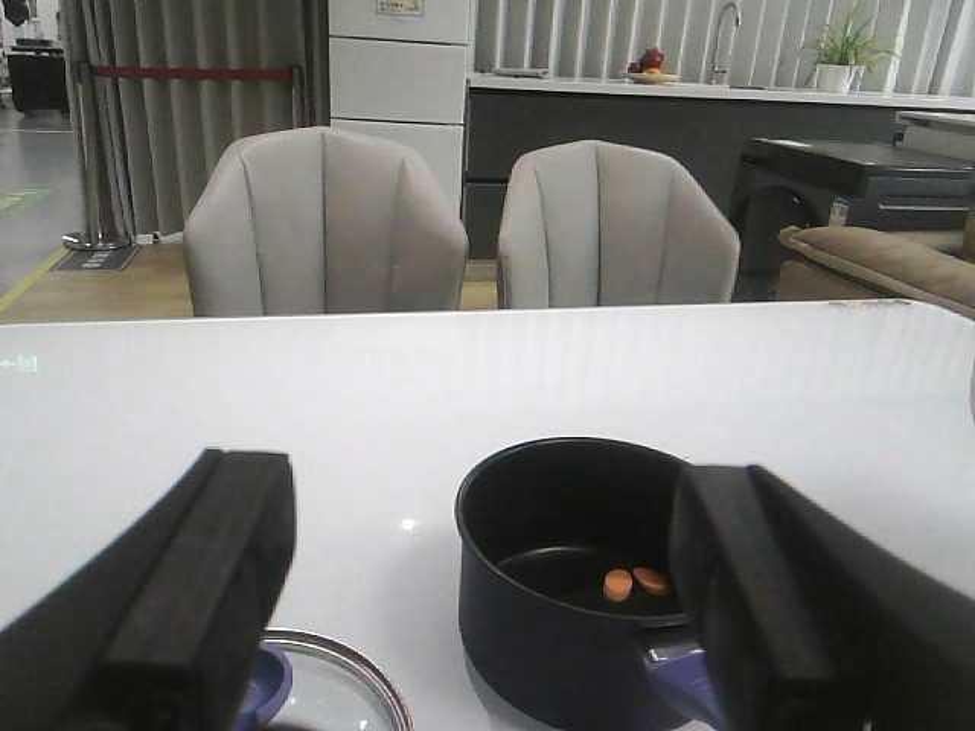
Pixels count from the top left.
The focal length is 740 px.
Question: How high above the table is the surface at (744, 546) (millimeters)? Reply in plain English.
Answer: It's 275 mm up.

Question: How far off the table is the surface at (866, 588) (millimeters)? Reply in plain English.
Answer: It's 281 mm up.

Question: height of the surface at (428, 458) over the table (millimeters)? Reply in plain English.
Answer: Its height is 0 mm.

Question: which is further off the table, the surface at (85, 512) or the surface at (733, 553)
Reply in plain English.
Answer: The surface at (733, 553) is higher.

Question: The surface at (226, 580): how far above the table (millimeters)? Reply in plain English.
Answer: Its height is 274 mm.

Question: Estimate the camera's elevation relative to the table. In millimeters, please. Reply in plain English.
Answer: It's 328 mm up.

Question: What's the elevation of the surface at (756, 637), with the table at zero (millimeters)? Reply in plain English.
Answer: Its height is 272 mm.

